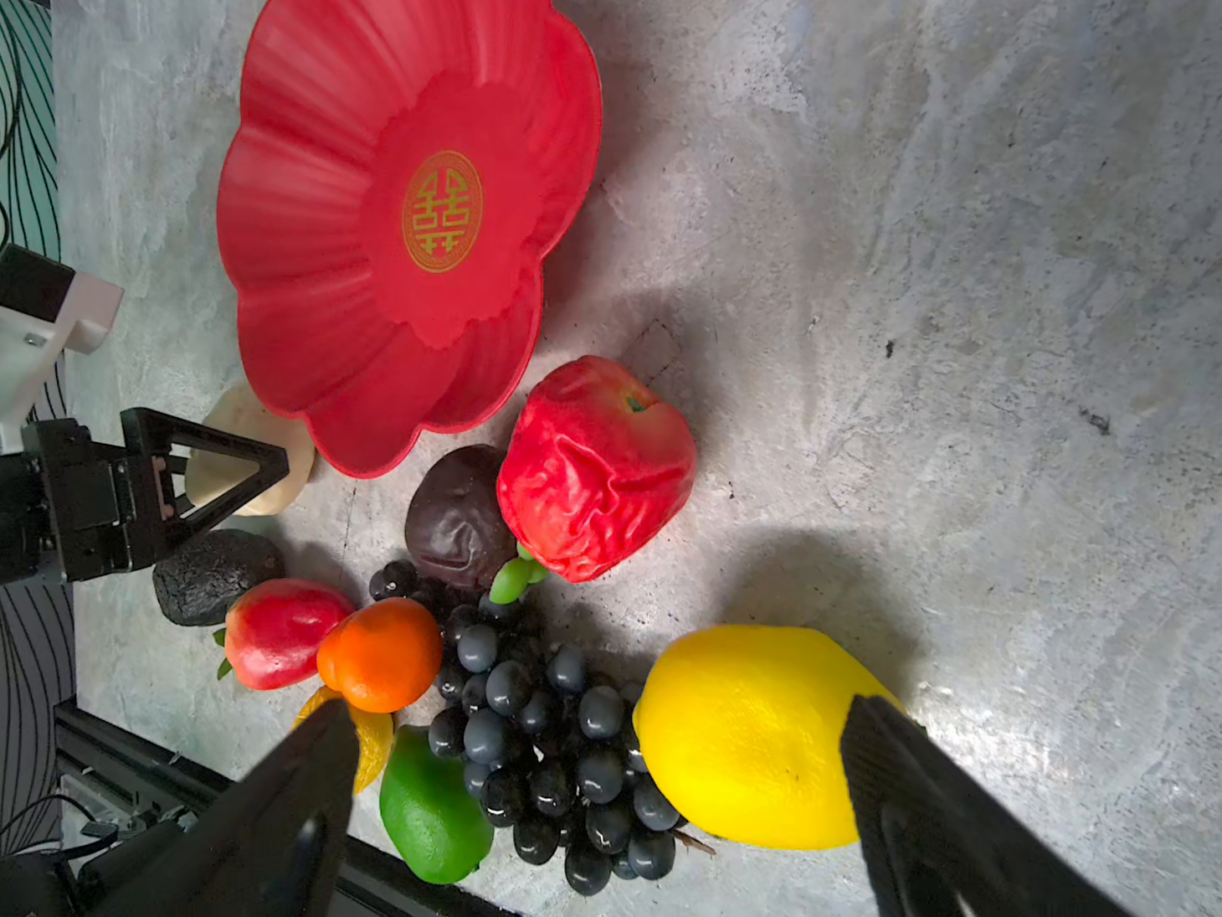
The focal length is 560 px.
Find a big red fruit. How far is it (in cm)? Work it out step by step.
Location: (595, 479)
Edge pixels: (518, 537), (658, 397)
Size in pixels = √((658 - 518)² + (537 - 397)²) = 198 px
Actual size ≈ 7.0 cm
Depth = focal length · actual size / size in pixels = 560 · 7.0 / 198 = 19.8 cm
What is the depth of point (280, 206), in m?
0.328
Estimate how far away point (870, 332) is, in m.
0.199
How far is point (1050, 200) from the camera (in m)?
0.173
